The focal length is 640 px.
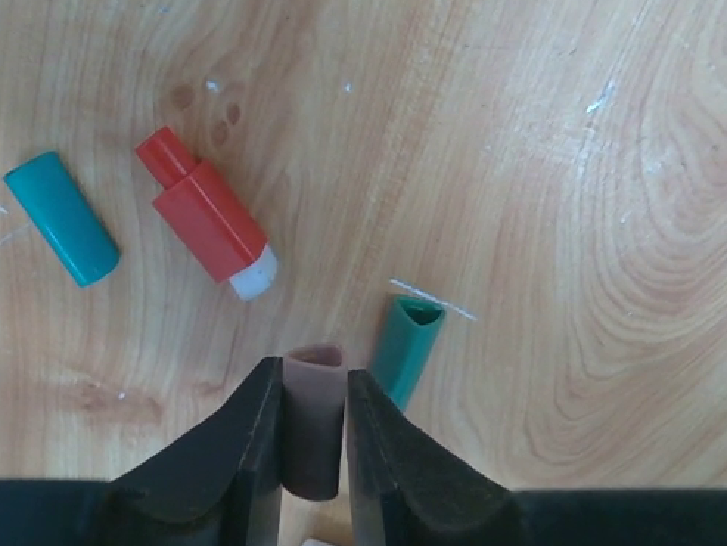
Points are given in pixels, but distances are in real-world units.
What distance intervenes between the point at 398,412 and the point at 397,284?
0.049 m

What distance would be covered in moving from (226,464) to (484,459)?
108 millimetres

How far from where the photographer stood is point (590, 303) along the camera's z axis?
0.151m

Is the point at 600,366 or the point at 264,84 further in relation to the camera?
the point at 600,366

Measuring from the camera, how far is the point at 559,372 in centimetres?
16.1

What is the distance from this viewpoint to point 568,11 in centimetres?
12.3

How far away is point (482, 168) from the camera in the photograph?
138 mm

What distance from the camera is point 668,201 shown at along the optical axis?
0.457 feet

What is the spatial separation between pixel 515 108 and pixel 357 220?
4.1 centimetres

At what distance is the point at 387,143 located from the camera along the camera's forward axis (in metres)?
0.137

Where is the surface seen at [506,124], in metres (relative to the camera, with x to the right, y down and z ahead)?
(0.029, -0.030, 0.133)

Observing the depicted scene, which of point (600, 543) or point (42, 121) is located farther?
point (42, 121)

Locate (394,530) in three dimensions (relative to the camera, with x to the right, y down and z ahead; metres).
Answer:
(0.003, 0.025, 0.062)

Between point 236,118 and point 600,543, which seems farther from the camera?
point 236,118

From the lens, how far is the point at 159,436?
18.0cm

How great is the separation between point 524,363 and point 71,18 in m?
0.129

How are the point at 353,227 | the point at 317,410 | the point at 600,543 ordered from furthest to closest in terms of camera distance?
the point at 353,227 → the point at 317,410 → the point at 600,543

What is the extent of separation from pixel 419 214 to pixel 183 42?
0.062 metres

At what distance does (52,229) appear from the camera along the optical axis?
139 mm

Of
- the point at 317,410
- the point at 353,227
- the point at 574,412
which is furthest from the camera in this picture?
the point at 574,412

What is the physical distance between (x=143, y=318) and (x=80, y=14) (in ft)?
0.240

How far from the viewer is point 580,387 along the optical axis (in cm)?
16.3

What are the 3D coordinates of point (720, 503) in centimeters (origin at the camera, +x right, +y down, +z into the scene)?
(1.9, 1.2, 3.5)
